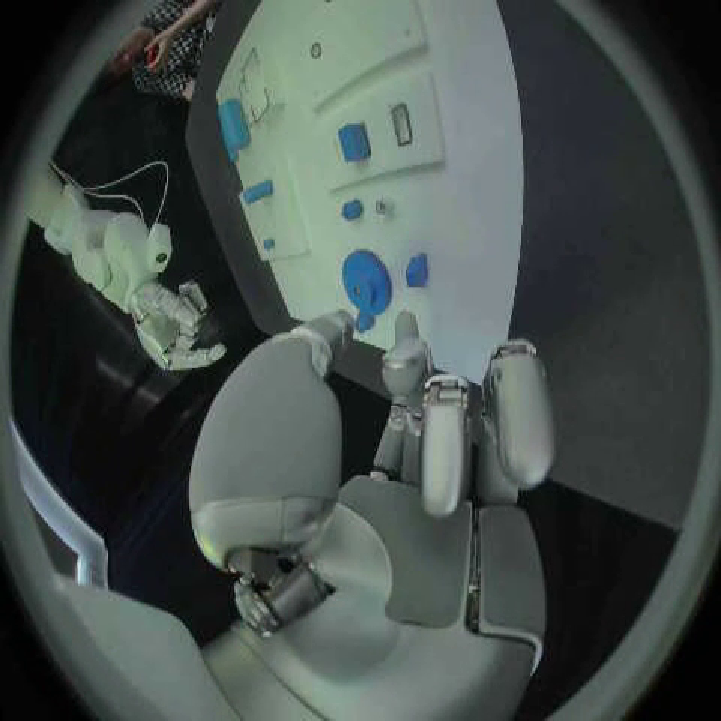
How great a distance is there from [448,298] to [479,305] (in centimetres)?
2.9

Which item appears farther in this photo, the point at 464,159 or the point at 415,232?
the point at 415,232

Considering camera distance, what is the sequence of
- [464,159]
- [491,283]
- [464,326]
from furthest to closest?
[464,326] > [491,283] > [464,159]

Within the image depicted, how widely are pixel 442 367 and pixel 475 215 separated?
137 mm

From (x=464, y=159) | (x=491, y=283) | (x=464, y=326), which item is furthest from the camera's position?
(x=464, y=326)

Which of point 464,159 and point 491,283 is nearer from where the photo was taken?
point 464,159

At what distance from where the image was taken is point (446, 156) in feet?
0.338

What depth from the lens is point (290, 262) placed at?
0.309 metres

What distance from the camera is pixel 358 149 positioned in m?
0.121

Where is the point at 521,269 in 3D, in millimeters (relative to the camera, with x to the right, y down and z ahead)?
(118, -54, 118)

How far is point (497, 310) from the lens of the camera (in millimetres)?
142

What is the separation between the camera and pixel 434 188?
123mm

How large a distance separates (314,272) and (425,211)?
18.7 cm

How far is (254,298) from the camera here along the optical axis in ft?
1.844

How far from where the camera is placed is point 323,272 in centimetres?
26.8

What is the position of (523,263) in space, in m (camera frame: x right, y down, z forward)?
(0.116, -0.056, 0.114)

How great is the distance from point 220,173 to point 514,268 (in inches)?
21.22

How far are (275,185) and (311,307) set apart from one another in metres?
0.170

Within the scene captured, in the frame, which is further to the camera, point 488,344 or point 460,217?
point 488,344

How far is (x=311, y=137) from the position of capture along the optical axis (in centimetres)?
14.9

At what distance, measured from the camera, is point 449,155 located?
0.333 ft

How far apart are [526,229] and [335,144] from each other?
0.161 m

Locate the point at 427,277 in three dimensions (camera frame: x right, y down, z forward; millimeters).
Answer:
(57, -59, 169)
